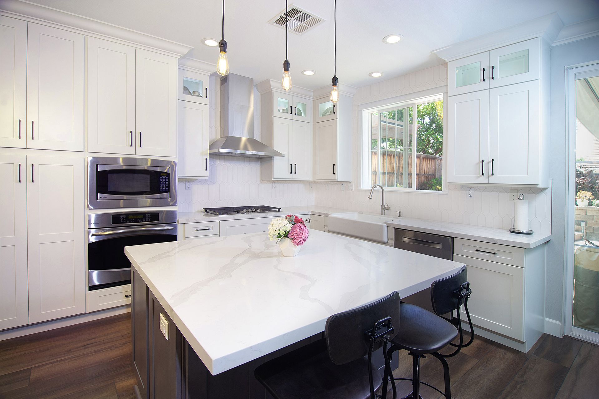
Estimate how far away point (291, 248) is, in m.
1.795
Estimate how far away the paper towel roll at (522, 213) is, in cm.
263.3
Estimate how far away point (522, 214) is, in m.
2.623
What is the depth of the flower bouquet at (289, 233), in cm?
176.1
